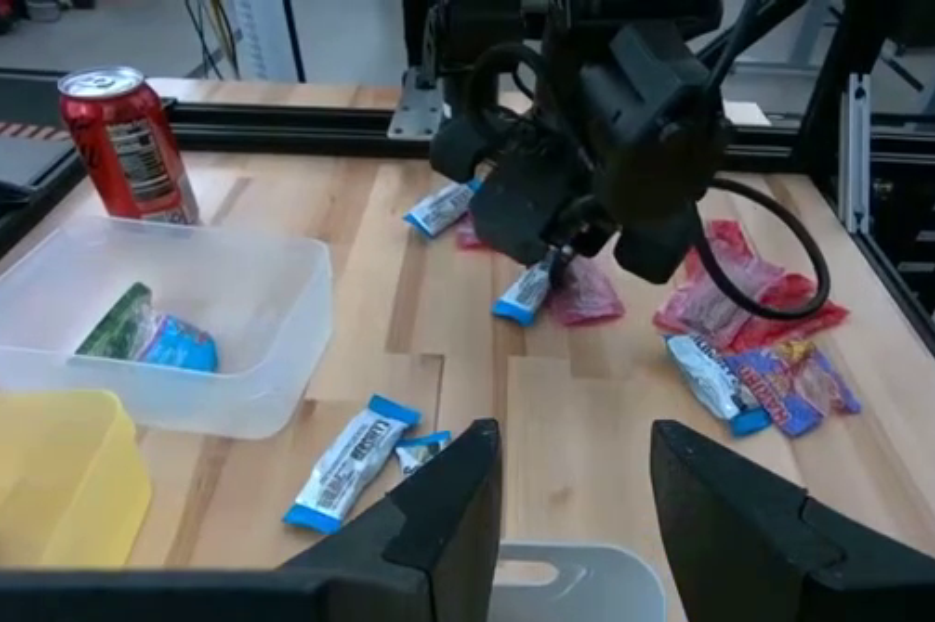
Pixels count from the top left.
Input: Give the depth of the blue packet @ <352, 463> relative to the camera.
Output: 340mm
Input: What does the blue packet @ <352, 463> measure across?
Output: 31mm
Input: length the blue packet @ <352, 463> please
Output: 89mm
Input: Work out how far the shallow yellow plastic bin @ <38, 476> is from the camera's viewpoint.
Output: 332mm
